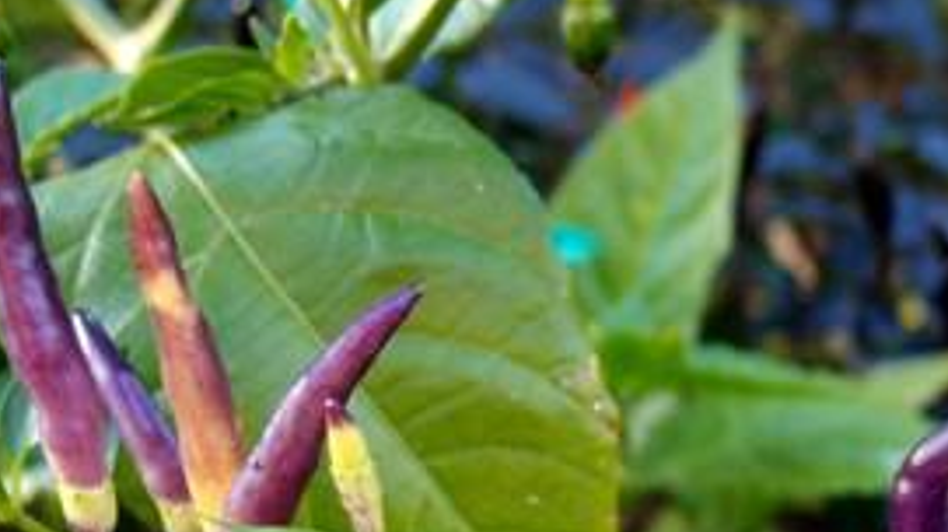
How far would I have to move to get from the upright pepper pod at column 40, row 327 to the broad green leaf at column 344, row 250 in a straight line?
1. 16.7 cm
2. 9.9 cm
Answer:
2. 9.9 cm
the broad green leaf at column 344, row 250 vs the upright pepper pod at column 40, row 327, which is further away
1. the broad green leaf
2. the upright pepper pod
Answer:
1. the broad green leaf
